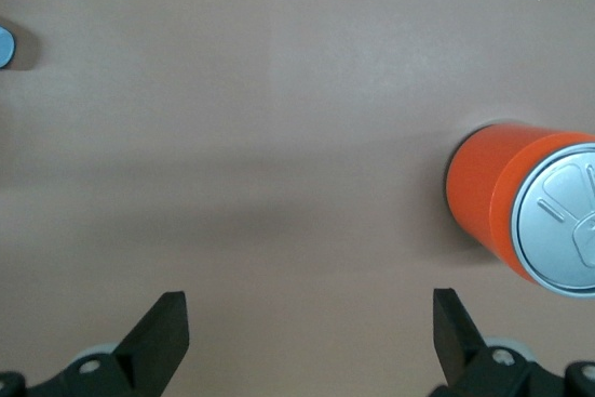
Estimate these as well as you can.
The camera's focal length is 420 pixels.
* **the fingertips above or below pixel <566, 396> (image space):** Above.
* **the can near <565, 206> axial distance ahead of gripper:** 26.0 cm.
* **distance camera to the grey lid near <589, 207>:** 43.0 cm.
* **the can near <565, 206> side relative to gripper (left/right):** Right.
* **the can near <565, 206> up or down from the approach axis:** Down.
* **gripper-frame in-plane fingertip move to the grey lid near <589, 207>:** Right by 27.3 cm; down by 3.7 cm.
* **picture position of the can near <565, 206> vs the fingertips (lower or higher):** Higher.
